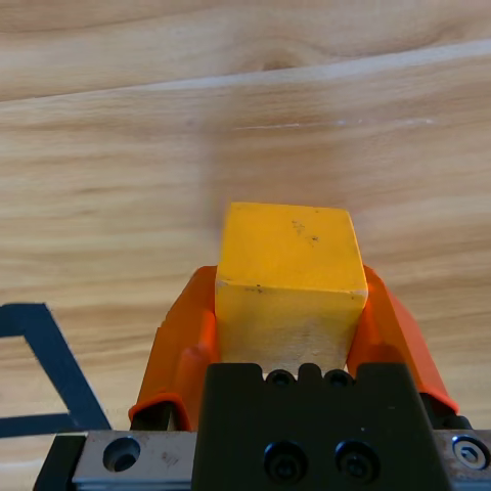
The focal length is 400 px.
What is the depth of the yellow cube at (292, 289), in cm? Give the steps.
Real size: about 4.2 cm
Edge pixels: (215, 284), (367, 294)
Size in pixels = sqrt((367 - 215)^2 + (294 - 284)^2) = 152 px
Depth = focal length * real size / size in pixels = 400 * 4.2 / 152 = 11.1 cm
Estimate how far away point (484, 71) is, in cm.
12.9
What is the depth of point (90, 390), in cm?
21.9
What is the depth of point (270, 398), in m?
0.075
